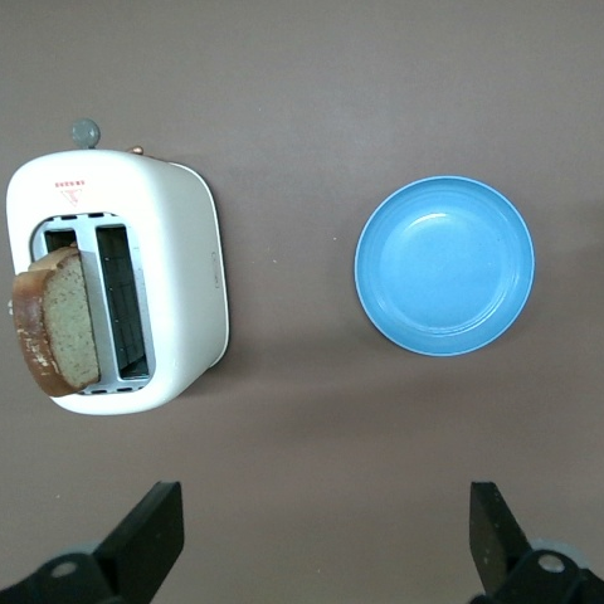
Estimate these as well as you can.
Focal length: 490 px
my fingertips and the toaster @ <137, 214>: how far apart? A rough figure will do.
about 0.31 m
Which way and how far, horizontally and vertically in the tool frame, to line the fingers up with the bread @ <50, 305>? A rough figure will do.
0.21 m to the left / 0.05 m up
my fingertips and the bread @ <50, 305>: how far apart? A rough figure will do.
about 0.28 m
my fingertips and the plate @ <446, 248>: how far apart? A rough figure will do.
about 0.42 m
